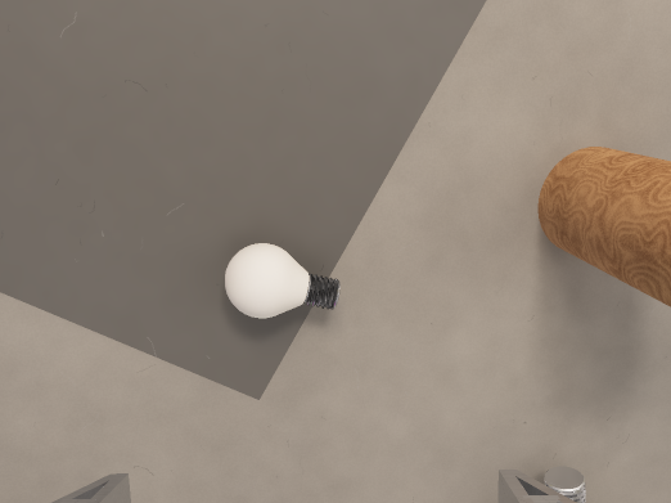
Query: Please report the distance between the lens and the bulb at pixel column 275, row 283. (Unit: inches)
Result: 8.7 inches
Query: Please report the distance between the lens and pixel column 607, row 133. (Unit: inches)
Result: 10.1 inches
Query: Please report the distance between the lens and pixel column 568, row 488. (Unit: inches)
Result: 10.6 inches
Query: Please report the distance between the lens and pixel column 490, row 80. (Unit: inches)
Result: 9.6 inches
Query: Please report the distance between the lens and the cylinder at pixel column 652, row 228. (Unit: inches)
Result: 7.6 inches
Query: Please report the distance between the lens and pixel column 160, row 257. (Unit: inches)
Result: 9.4 inches
